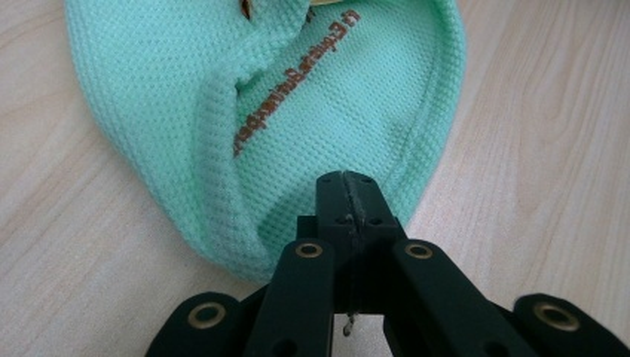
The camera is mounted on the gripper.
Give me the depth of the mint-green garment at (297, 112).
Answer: about 104 mm
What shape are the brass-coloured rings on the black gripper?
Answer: The brass-coloured rings are round.
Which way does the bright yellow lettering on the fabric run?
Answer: The lettering is brown rather than yellow, and it runs diagonally up to the right.
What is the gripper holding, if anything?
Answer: Nothing that can be seen
